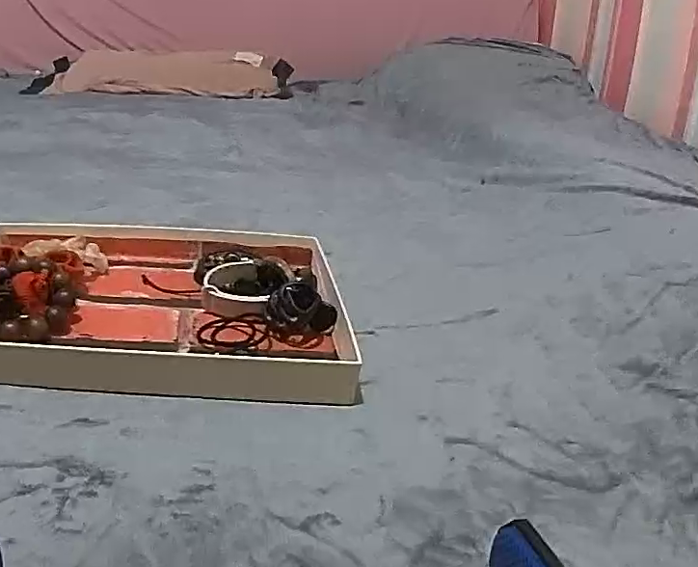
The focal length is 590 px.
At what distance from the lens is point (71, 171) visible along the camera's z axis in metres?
0.835

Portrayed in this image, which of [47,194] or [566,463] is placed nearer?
[566,463]

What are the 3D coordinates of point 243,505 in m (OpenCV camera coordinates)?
(-0.056, 0.121, 0.305)

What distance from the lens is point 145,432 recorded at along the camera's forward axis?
13.36 inches

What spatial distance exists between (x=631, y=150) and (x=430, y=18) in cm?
114.1

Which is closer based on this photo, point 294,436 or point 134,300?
point 294,436

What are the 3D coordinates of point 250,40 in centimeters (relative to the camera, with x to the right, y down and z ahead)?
(-30.2, -83.2, 188.7)

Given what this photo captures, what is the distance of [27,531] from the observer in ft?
0.819

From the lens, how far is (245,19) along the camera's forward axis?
186.7 cm

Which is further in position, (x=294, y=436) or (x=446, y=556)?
(x=294, y=436)

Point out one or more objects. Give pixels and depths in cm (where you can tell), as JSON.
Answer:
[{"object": "white bangle", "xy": [231, 288]}, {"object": "jewelry tray", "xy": [125, 375], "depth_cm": 36.5}, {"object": "brown bead bracelet", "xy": [19, 303]}]

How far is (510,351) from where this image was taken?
0.501m

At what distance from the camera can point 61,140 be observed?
99.9cm

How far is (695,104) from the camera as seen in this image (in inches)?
51.08

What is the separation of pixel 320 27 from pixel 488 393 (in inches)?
69.43

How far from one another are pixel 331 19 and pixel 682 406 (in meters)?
1.808

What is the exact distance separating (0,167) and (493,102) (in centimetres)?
105.2

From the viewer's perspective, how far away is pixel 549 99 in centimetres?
155.4
